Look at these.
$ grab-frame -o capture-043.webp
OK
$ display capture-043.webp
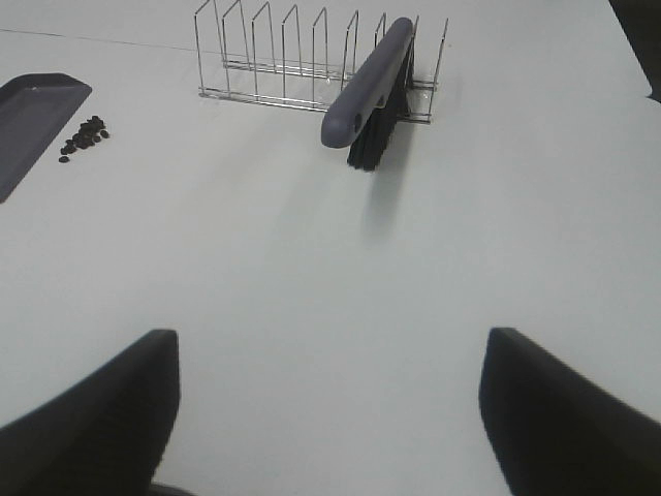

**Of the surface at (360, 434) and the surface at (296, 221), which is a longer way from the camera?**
the surface at (296, 221)

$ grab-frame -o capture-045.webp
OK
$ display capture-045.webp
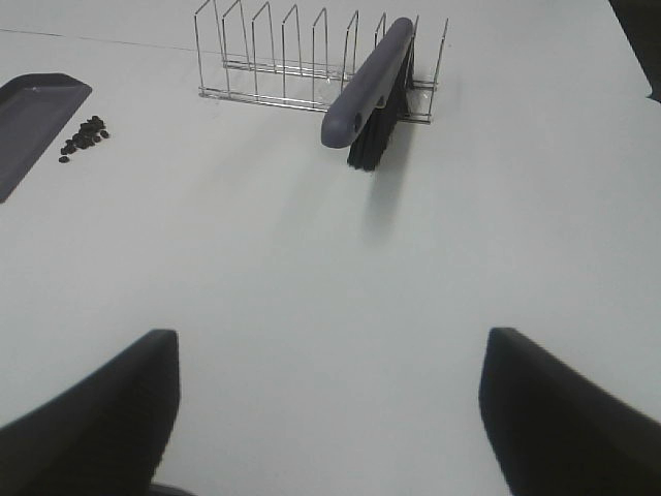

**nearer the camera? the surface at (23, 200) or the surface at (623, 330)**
the surface at (623, 330)

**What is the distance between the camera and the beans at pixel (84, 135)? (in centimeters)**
59.9cm

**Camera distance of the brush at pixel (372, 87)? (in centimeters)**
45.6cm

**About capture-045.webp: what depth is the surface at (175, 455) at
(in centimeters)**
35.3cm

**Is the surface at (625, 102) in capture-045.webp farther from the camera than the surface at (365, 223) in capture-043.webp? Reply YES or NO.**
YES

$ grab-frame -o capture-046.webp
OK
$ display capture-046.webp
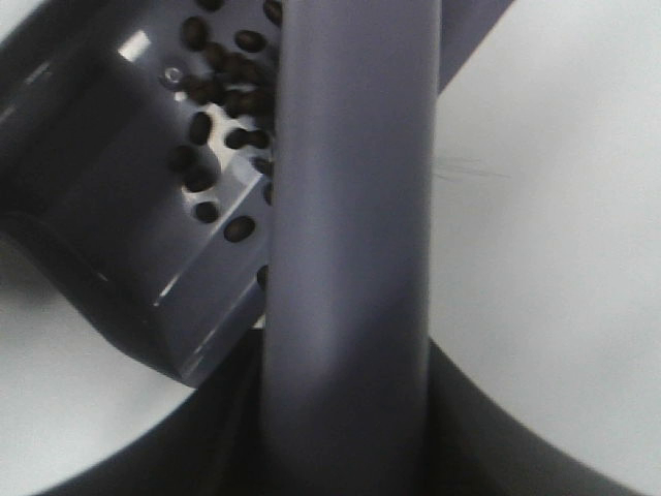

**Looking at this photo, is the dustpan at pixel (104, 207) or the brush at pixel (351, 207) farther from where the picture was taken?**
the dustpan

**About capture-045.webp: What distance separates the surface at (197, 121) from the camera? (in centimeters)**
63.3cm

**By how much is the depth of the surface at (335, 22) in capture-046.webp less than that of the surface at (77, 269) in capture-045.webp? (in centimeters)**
36.5cm

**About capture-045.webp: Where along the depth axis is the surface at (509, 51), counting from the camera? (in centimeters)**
78.8cm

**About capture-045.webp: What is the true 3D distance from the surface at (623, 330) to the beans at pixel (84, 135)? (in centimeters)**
58.4cm

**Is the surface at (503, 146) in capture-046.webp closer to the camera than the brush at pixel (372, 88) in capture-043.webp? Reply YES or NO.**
YES

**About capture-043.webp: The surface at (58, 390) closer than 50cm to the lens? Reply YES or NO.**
YES

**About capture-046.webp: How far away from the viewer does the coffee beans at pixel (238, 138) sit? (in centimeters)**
18.7cm

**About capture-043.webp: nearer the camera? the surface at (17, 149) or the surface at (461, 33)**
the surface at (17, 149)

